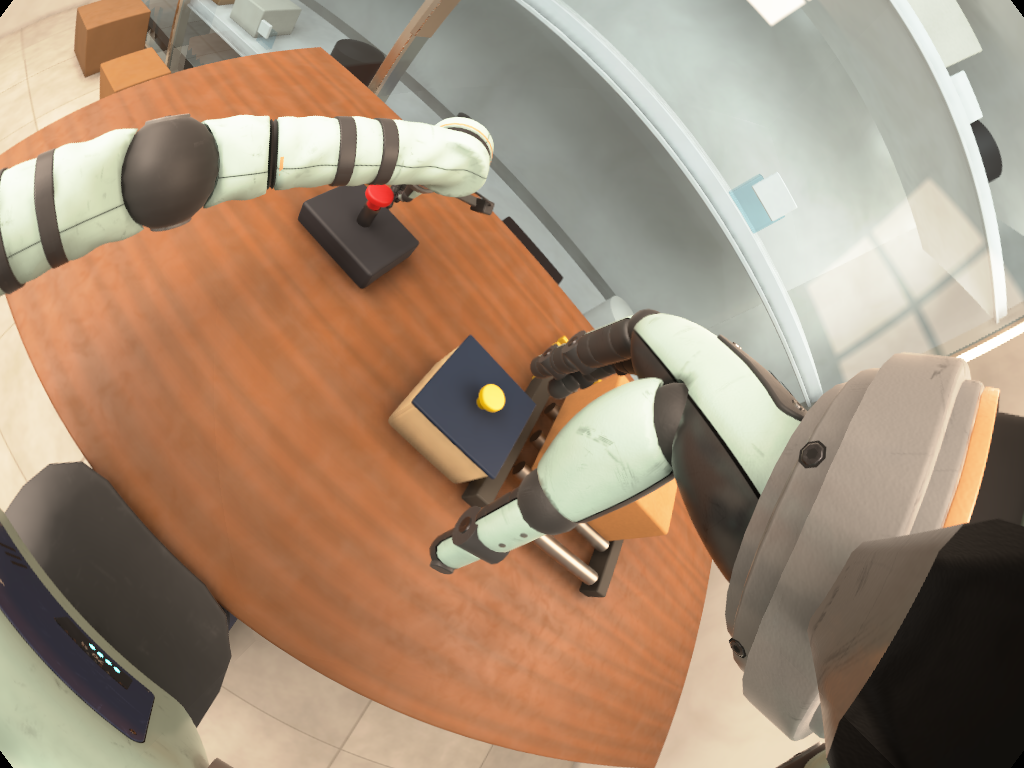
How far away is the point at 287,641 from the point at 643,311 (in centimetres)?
48.3

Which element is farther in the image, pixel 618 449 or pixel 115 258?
pixel 115 258

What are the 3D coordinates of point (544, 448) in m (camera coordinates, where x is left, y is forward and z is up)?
(-0.052, 0.597, -0.103)

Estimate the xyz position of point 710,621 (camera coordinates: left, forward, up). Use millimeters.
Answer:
(-992, 1457, -1187)

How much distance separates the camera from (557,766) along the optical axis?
3.795 feet

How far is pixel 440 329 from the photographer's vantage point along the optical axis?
623 mm

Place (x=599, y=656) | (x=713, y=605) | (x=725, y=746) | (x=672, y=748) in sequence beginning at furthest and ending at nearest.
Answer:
(x=713, y=605) > (x=672, y=748) > (x=725, y=746) > (x=599, y=656)

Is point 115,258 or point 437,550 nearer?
point 437,550

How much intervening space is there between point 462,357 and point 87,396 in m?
0.504

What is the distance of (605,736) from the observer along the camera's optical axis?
1.709 ft

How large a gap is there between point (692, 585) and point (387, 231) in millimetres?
1122

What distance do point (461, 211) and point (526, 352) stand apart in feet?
1.130

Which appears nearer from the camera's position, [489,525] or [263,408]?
[489,525]

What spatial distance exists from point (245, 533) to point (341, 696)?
3.356 feet

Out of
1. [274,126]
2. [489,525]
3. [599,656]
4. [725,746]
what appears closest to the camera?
[489,525]

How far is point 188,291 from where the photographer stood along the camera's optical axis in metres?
0.361

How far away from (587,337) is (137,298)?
0.542 meters

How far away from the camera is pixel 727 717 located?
3.231 ft

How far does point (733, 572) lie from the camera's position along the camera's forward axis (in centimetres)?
4.4

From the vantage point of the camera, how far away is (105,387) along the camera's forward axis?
25.9 centimetres

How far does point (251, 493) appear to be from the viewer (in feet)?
1.167

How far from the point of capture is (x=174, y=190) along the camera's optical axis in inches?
6.42

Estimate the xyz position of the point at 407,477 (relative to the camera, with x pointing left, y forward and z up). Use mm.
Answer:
(144, 498, -128)
